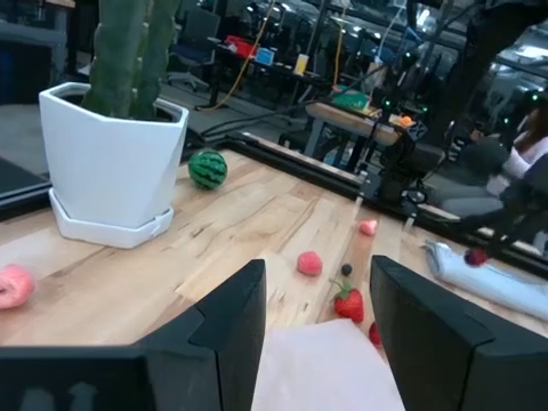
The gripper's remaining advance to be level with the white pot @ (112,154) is 239mm.
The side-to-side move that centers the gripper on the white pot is 168mm to the left.
